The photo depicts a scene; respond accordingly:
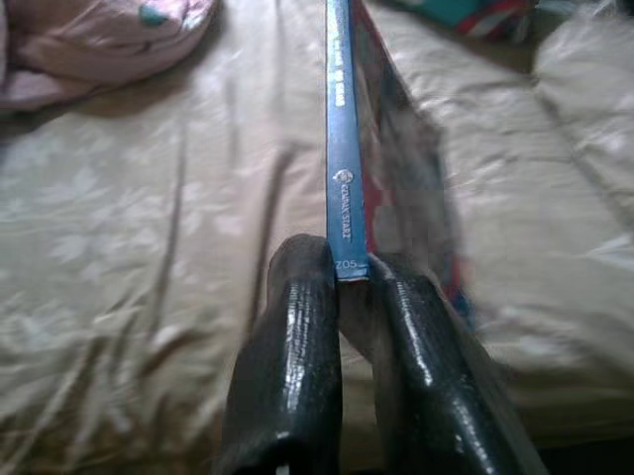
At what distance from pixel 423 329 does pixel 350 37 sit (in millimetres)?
134

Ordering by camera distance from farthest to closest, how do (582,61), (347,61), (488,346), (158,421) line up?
(582,61)
(488,346)
(158,421)
(347,61)

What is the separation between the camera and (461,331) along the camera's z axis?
6.6 centimetres

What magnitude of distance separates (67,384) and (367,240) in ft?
1.162

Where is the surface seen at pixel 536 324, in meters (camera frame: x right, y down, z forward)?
(0.227, 0.092, 0.417)

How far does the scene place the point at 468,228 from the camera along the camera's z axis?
1.635 ft

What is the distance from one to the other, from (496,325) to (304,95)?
0.446 meters

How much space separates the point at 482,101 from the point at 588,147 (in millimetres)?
194

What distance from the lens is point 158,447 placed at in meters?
0.341

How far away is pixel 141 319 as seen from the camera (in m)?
0.376

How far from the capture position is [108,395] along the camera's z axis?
0.340m

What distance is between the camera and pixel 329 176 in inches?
4.47

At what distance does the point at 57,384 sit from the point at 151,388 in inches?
3.03

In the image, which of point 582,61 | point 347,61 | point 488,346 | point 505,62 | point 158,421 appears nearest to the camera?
point 347,61

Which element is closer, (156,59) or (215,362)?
(215,362)

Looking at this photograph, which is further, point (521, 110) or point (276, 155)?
point (521, 110)

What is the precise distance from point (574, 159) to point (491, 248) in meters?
0.266

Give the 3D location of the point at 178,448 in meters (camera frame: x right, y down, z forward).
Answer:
(-0.123, 0.185, 0.343)

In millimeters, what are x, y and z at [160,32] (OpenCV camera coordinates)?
(-237, -303, 585)

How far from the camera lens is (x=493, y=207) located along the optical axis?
1.731ft

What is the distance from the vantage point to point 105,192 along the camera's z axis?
0.476m

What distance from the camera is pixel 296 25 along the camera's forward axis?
776 millimetres

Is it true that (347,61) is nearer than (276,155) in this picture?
Yes
